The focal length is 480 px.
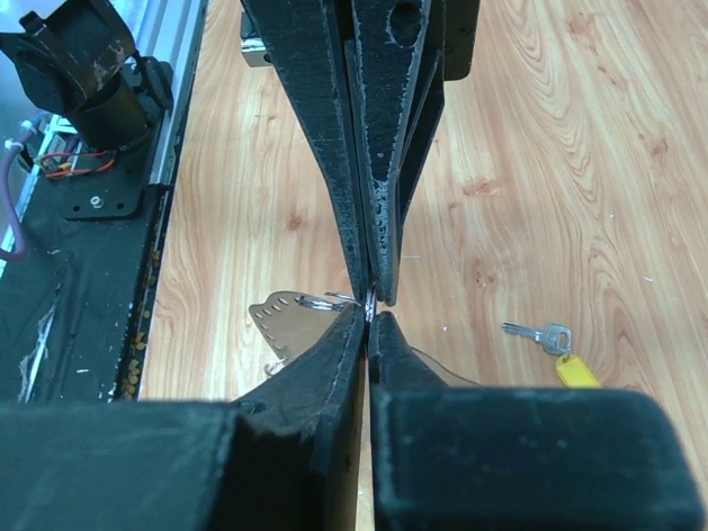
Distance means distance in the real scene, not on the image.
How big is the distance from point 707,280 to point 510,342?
17.5 cm

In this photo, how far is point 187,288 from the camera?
1.360 feet

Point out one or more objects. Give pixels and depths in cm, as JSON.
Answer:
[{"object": "yellow tag", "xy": [576, 371], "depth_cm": 34.8}]

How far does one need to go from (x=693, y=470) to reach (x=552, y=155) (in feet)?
0.926

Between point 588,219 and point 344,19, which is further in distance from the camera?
point 588,219

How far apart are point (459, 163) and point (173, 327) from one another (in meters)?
0.289

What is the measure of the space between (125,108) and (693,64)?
575 millimetres

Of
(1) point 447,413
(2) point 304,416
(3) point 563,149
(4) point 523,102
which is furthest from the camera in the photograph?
(4) point 523,102

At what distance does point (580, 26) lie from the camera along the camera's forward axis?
52.4 centimetres

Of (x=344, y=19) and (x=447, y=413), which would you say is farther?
(x=344, y=19)

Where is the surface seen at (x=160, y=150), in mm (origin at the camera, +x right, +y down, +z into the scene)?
(-188, -113, 483)

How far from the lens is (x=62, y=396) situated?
1.246 feet

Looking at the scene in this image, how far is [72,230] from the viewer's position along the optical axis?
0.447m

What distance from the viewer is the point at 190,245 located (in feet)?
1.425

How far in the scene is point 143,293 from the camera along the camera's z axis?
42.1 cm

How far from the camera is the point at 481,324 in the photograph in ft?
1.232

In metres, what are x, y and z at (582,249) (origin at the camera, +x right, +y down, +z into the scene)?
(0.195, -0.014, 0.398)

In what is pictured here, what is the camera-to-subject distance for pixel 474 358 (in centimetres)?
36.4
